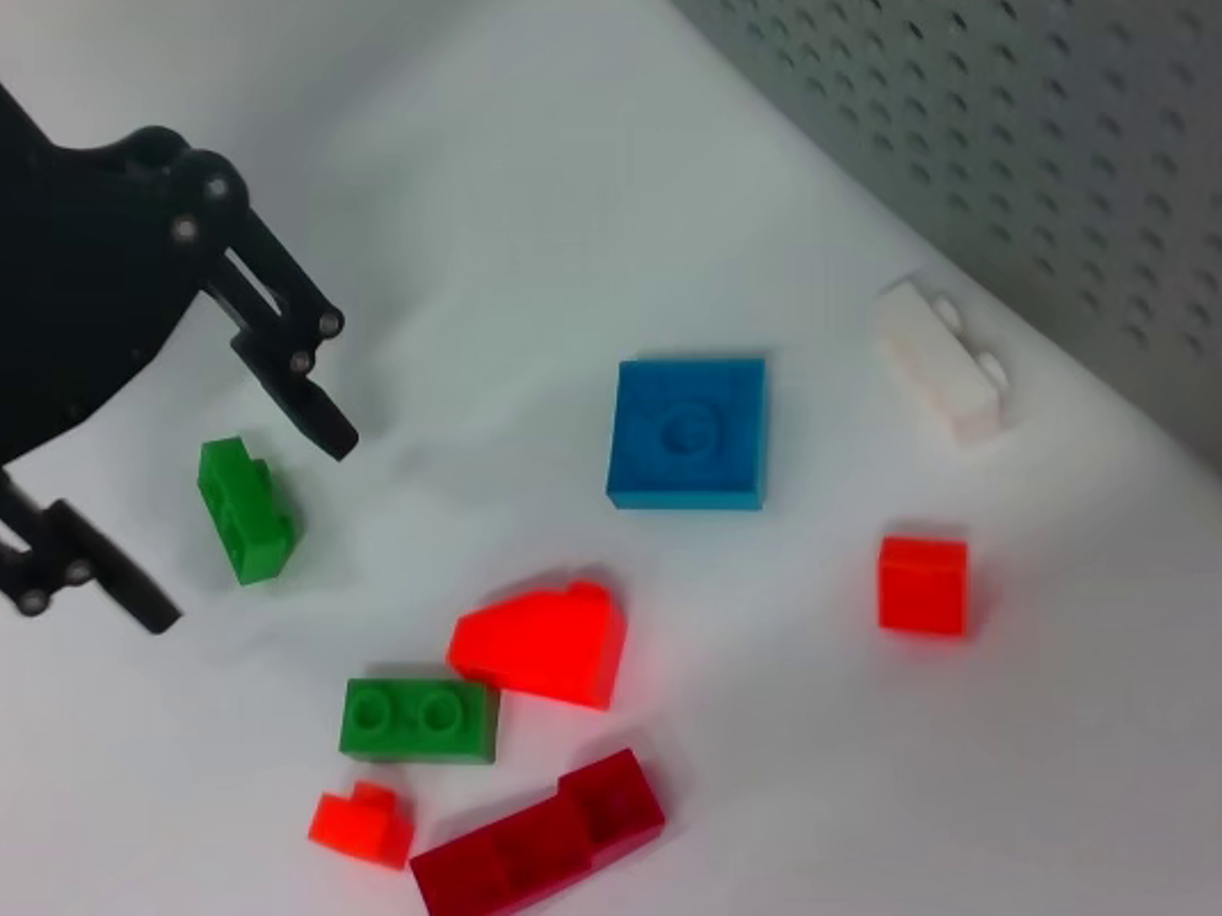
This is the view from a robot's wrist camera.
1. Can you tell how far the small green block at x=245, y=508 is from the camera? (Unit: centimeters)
Looks like 31.8 centimeters.
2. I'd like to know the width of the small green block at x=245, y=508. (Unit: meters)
It's about 0.016 meters across.
